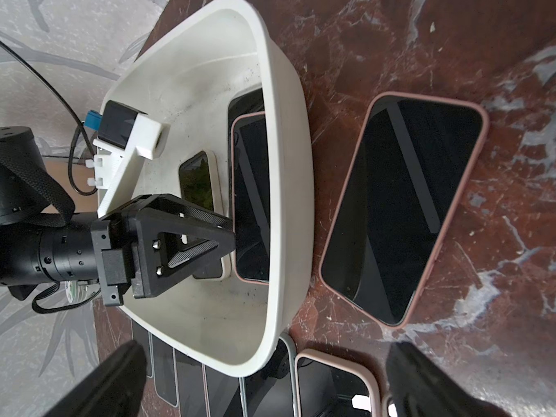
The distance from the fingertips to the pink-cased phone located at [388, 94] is 18.6cm.
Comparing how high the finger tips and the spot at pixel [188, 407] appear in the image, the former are higher.
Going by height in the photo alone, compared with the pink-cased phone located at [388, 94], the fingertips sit lower.
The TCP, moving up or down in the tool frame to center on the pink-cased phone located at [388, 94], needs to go 5.8cm up.
